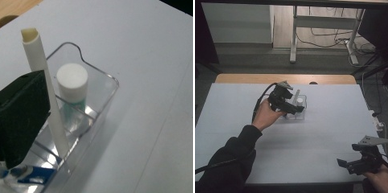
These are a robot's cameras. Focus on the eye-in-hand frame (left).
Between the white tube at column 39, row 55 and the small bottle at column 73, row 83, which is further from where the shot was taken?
the small bottle
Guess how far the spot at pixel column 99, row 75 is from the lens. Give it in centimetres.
about 17.2 cm
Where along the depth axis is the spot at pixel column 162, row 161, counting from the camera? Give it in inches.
about 8.4 in
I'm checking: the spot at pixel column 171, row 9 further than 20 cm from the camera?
yes
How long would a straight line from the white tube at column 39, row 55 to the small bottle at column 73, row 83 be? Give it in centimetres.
about 4.0 cm
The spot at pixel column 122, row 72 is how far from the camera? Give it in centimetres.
about 27.8 cm
